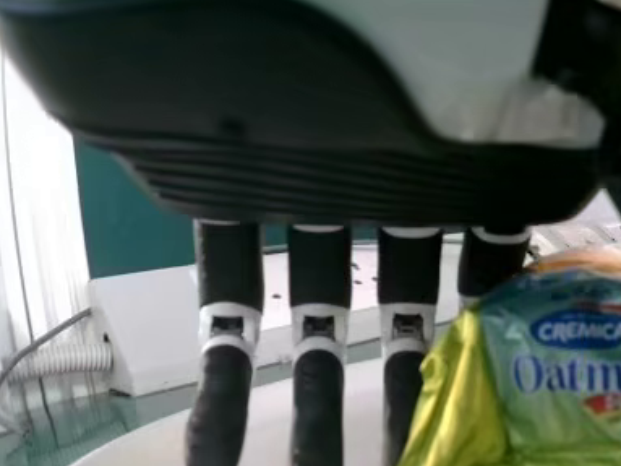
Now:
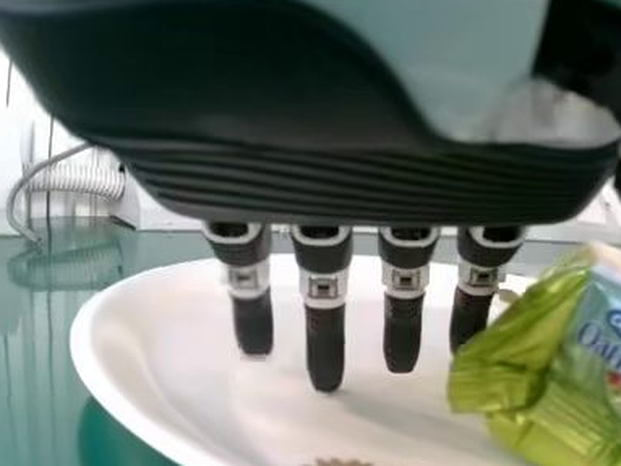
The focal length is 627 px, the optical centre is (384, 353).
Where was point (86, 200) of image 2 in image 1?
[81, 379]
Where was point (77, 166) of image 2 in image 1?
[60, 346]
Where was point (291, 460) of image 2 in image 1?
out of view
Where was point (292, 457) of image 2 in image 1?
out of view
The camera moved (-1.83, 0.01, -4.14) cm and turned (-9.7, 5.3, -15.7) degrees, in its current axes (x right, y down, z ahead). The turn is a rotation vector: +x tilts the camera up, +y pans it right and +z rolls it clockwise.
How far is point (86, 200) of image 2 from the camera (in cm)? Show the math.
In image 1: (81, 379)
Lens distortion: too large to triangulate
Estimated depth ≈ 41.3 cm
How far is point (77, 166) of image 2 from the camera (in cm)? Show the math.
In image 1: (60, 346)
Lens distortion: too large to triangulate
Estimated depth ≈ 40.1 cm
